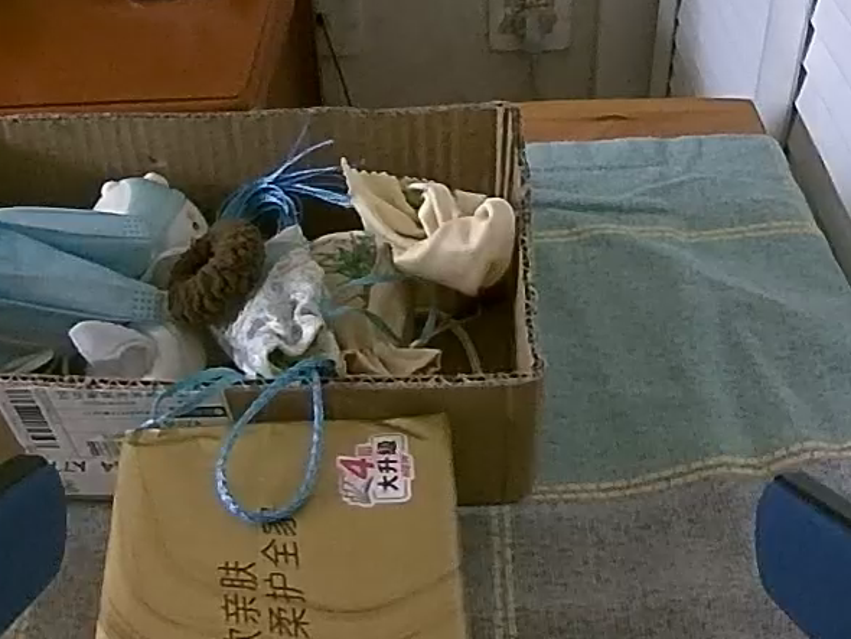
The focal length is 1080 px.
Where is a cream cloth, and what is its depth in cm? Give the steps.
Location: (446, 232)
Opposite edges: (358, 215), (513, 255)
Apparent size = √((513 - 358)² + (255 - 215)²) = 160 px
True size ≈ 5.4 cm
Depth = focal length · true size / apparent size = 1080 · 5.4 / 160 = 36.5 cm
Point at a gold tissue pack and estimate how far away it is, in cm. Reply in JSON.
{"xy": [294, 607], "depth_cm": 25.2}
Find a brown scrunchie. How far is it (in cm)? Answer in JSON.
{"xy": [218, 271], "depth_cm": 33.8}
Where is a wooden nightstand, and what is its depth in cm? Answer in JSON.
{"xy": [49, 45], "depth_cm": 71.1}
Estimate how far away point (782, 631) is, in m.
0.290
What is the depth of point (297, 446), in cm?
29.1
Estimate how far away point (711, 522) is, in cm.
32.8
